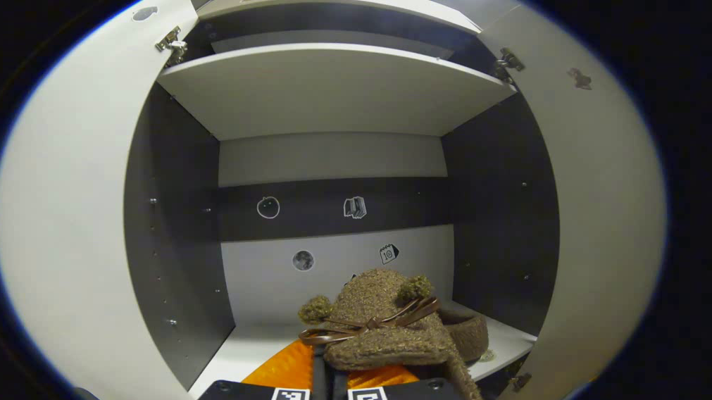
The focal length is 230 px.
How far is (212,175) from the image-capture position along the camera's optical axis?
0.36 meters

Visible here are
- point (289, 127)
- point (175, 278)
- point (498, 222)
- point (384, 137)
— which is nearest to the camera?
point (175, 278)

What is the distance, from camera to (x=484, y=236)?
374 mm

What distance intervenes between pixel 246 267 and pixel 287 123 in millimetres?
324

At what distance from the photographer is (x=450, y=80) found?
0.867 feet

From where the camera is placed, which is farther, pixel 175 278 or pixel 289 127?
pixel 289 127

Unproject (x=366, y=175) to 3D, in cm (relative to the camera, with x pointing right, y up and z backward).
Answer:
(2.2, 5.7, -44.8)

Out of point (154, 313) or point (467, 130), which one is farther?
point (467, 130)

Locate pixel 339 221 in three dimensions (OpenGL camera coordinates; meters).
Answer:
(-0.032, -0.046, -0.428)

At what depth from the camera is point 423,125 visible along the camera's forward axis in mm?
431

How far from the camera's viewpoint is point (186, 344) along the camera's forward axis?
0.16 m

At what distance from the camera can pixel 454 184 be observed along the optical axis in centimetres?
46.5

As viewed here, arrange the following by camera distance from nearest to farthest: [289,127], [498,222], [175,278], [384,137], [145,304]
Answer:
[145,304] < [175,278] < [498,222] < [289,127] < [384,137]

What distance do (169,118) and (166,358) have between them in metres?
0.33

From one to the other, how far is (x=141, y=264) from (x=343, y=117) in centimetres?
39.1

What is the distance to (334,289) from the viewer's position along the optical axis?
1.351 ft

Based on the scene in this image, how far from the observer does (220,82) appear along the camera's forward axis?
0.21m

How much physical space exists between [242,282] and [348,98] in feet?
1.40

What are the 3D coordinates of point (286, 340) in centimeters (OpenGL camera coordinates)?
(-11.9, -28.9, -32.0)

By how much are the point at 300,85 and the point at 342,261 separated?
0.35 meters

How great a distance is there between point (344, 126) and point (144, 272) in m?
0.42

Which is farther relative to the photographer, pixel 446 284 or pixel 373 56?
pixel 446 284

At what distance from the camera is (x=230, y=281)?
1.217 ft
